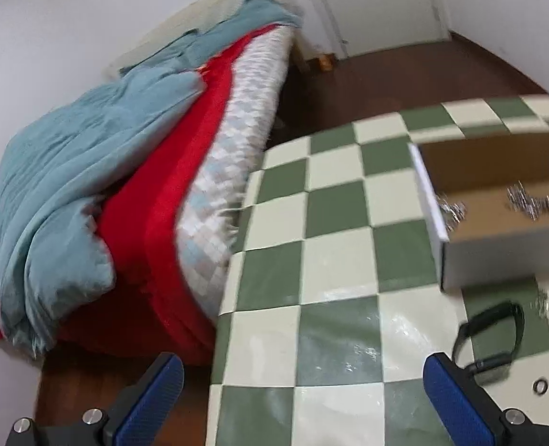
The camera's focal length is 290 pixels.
The camera sees the spot at pixel (310, 116) at a depth of 148.8 centimeters.
The camera sees the spot at pixel (456, 73) at a depth of 127.4 centimeters.
The camera sees the spot at pixel (509, 139) at a depth of 20.9 centimeters.
The camera sees the spot at pixel (145, 58) at a depth of 195.6 centimeters.
The camera sees the spot at pixel (128, 143) at a depth of 58.9 centimeters.
The camera sees the spot at pixel (287, 386) at a depth of 21.9 centimeters.
The camera is separated from the spot at pixel (454, 179) by 25.9 centimeters.
The spot at pixel (128, 143) and the spot at pixel (145, 58) sit about 195.1 centimeters from each other.
